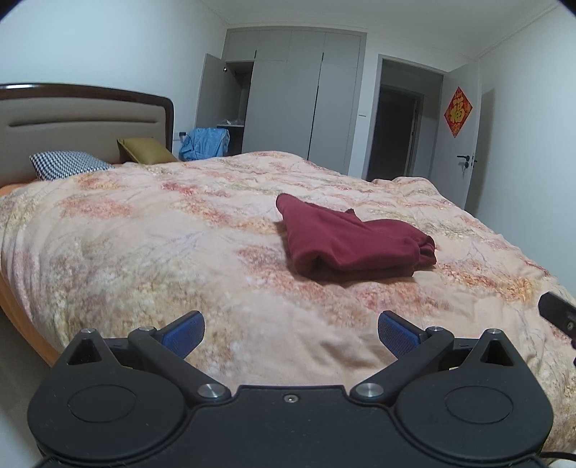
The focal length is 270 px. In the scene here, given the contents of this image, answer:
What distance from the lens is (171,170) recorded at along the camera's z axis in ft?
3.353

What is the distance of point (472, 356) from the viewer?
0.069 m

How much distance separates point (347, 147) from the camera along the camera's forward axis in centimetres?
287.1

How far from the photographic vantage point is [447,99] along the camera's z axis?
90.59 inches

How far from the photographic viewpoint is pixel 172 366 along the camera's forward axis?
0.230 ft

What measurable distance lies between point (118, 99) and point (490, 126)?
3.336 metres

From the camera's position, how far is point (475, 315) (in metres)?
0.315

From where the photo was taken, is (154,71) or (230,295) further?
(154,71)

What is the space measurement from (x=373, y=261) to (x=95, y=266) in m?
0.388

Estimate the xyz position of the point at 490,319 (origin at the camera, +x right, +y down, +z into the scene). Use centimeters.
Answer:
(28.4, 10.4, 29.6)

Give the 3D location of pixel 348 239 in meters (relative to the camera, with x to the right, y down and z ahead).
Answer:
(0.086, -0.010, 0.401)

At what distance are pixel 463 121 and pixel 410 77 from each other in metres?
1.513

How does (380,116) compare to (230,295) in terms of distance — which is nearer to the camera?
(230,295)

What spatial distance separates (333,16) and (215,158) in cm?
254.2

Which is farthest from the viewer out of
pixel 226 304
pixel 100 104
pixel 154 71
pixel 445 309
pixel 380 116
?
pixel 380 116

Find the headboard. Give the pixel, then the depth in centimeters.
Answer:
[83,119], 114.7 centimeters

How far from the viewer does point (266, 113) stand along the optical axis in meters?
2.895

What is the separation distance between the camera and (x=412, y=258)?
0.361 meters
